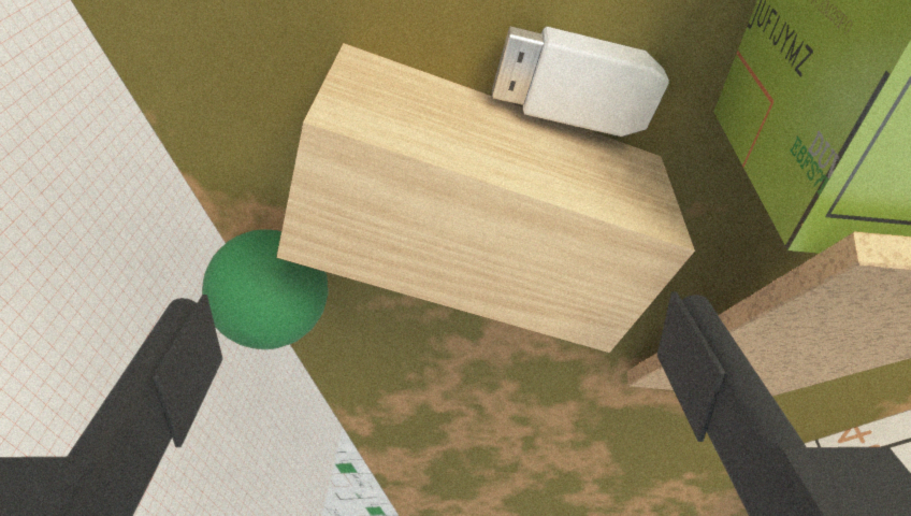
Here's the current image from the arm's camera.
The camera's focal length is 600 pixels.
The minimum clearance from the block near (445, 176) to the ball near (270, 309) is 2.0cm.
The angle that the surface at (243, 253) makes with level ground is 78 deg.
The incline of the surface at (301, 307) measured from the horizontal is 53 deg.
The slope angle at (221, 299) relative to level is 38 deg.
